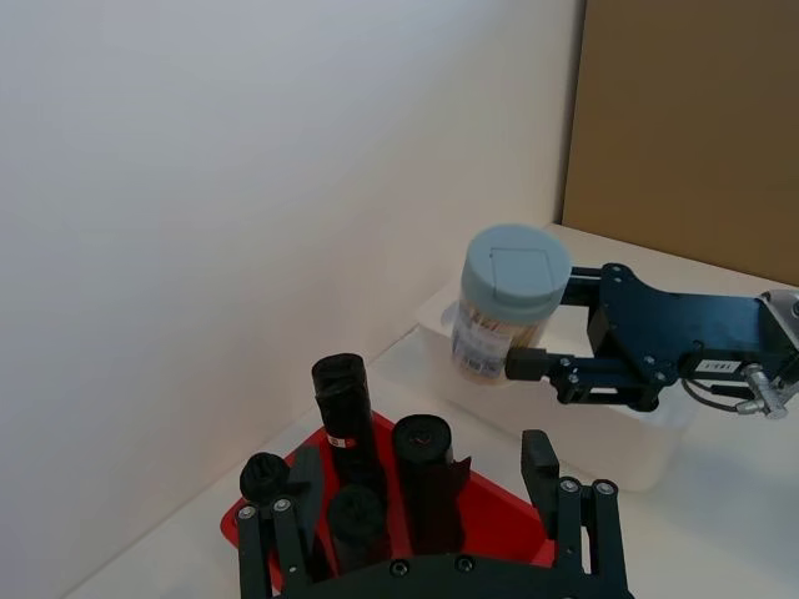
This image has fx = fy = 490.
**Let me know the length of the jar.**
3.5 in

**Give me the depth of the white box.**
17.7 in

**Width across the jar, please.**
1.7 in

**Looking at this photo, what's the depth of the jar?**
9.1 in

